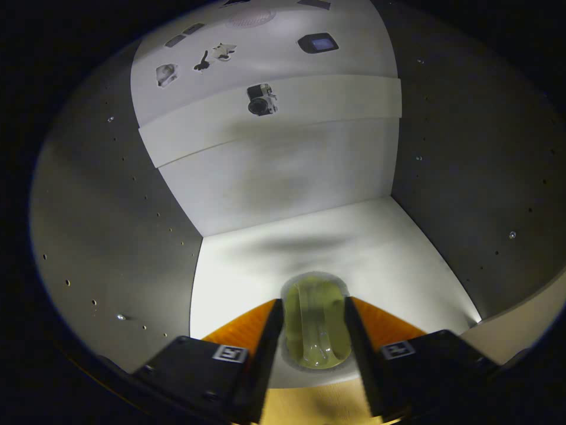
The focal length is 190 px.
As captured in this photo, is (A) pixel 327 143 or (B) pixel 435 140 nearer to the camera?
(B) pixel 435 140

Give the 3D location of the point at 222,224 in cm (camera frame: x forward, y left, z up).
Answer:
(29.9, 9.7, -2.1)

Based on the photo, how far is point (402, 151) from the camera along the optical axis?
222mm

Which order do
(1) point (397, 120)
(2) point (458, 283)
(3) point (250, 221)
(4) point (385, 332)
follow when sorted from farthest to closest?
(3) point (250, 221) → (1) point (397, 120) → (2) point (458, 283) → (4) point (385, 332)

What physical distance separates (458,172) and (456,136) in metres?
0.043

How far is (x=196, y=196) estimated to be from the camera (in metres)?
0.256

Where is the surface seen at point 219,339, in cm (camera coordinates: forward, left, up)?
(8.0, 3.9, -7.8)

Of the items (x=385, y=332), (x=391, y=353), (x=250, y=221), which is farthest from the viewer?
(x=250, y=221)

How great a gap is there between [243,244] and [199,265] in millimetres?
79

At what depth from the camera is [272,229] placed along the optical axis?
289 mm

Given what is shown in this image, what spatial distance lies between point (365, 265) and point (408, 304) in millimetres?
75

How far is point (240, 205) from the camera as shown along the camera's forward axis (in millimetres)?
276

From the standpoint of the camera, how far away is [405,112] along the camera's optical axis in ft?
0.597

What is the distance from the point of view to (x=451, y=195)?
0.485 ft

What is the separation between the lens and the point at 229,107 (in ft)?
0.593

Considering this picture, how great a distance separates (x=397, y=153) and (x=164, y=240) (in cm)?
34.9

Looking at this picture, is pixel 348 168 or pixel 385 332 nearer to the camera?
pixel 385 332

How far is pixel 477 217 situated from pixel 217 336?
0.775 feet

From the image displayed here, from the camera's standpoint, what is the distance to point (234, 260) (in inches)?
10.11

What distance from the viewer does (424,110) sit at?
14.5 centimetres

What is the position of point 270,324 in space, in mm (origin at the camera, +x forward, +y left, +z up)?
(102, 11, -80)

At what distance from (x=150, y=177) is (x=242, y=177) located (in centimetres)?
12.7

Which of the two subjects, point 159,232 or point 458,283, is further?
point 159,232
